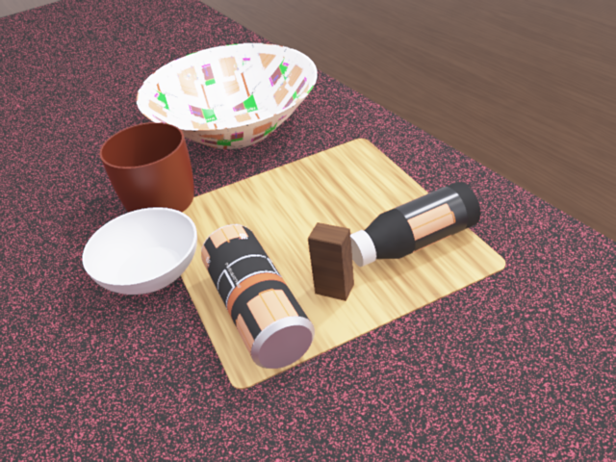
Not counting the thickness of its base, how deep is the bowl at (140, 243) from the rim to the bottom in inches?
1.3 in

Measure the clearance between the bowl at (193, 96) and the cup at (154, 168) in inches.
0.4 in

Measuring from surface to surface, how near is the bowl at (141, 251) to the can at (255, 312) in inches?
0.3 in

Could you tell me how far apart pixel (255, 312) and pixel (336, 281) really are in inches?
3.4 in

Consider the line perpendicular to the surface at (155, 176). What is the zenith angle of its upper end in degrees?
89 deg

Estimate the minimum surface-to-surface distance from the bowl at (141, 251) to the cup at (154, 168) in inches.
0.8 in

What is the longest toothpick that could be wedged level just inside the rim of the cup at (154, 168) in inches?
3.2 in

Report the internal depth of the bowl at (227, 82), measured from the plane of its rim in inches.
2.4 in

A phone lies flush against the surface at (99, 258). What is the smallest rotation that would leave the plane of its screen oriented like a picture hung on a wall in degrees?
32 deg

